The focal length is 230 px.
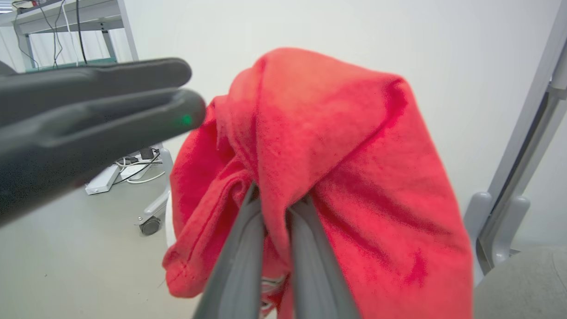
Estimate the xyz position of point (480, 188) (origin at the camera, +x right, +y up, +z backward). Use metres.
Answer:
(0.476, -0.069, -0.536)

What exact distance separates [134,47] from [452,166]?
924 mm

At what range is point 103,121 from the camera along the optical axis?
74 millimetres

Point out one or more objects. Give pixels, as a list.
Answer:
- fabric [336, 150]

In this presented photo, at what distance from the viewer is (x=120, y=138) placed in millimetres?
76

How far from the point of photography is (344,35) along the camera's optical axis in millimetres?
478

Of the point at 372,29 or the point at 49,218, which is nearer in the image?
the point at 372,29

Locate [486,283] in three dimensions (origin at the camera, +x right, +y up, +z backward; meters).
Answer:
(0.323, -0.198, -0.347)

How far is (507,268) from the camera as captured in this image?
1.066 feet

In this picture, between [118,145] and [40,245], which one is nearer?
[118,145]

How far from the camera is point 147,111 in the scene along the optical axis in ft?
0.257

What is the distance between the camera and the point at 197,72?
62.6 centimetres

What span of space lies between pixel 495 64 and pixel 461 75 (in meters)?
0.059

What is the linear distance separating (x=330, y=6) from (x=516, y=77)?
1.284 ft

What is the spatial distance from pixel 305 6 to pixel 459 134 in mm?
439

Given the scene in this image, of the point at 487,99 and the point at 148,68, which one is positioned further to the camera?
the point at 487,99

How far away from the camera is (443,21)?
0.415 metres

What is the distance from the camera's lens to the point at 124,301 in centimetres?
57.1
